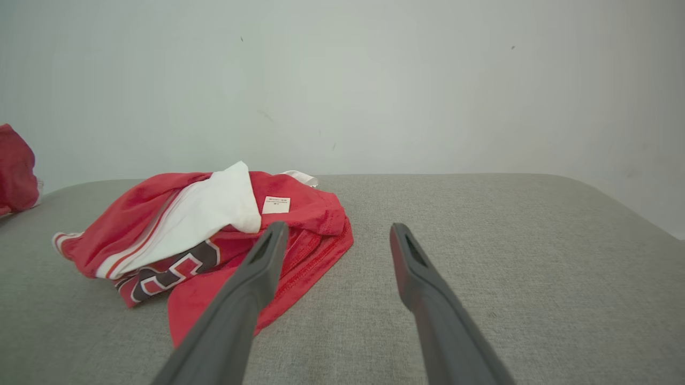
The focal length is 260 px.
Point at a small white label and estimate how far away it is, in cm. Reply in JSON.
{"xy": [276, 205], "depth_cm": 26.1}
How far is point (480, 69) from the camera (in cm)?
52.8
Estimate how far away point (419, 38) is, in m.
0.51
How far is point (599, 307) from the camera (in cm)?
19.4
